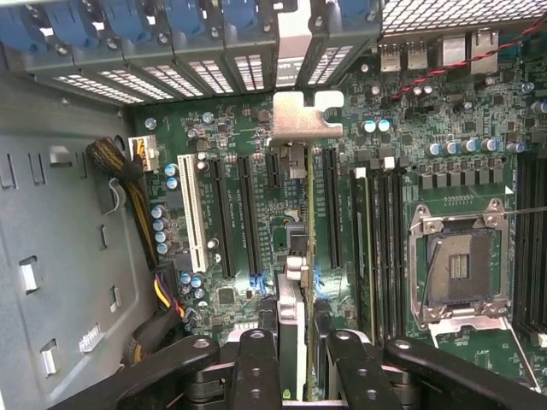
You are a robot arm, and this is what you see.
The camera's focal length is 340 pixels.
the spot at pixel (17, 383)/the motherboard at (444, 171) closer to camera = spot at pixel (17, 383)
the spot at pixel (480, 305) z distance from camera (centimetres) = 26.2
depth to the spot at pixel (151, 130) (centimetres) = 24.2
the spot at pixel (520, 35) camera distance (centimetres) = 21.6
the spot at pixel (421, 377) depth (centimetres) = 9.3
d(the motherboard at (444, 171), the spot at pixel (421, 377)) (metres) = 0.190
